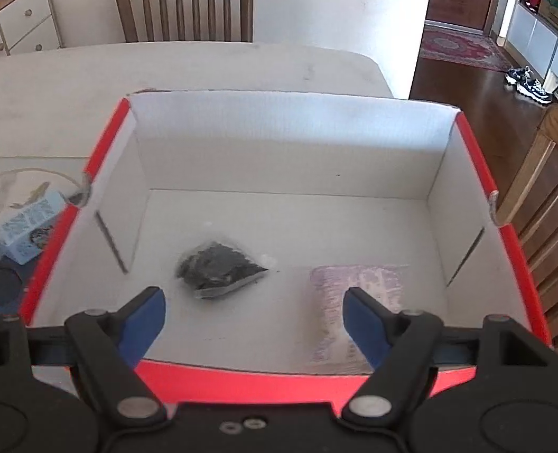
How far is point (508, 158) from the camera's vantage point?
1625mm

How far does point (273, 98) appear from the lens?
297mm

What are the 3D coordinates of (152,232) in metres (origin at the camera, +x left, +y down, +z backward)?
(0.113, 0.006, -0.340)

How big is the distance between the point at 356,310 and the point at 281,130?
223mm

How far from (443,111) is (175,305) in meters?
0.265

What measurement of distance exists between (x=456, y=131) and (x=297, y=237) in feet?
0.537

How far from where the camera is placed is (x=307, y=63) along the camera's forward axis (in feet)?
1.799

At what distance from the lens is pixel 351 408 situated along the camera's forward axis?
5.8 cm

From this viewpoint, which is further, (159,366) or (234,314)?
(234,314)

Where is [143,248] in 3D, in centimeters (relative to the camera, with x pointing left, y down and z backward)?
(11.7, 2.0, -32.8)

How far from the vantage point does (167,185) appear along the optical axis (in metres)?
0.367

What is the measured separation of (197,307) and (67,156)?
0.854ft

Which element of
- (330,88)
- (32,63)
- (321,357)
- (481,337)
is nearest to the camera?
(481,337)

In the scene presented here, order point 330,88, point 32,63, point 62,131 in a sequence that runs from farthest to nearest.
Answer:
point 32,63
point 330,88
point 62,131

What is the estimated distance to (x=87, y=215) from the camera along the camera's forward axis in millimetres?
235

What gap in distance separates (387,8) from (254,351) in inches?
47.49

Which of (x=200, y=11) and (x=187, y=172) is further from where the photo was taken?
(x=200, y=11)

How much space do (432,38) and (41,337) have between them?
2.881 meters

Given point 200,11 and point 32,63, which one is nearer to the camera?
point 32,63

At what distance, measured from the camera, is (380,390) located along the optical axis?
2.49 inches

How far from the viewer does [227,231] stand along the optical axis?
0.344 m

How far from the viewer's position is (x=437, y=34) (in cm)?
242.8

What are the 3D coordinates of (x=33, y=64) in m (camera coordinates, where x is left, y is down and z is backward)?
(0.445, -0.291, -0.568)
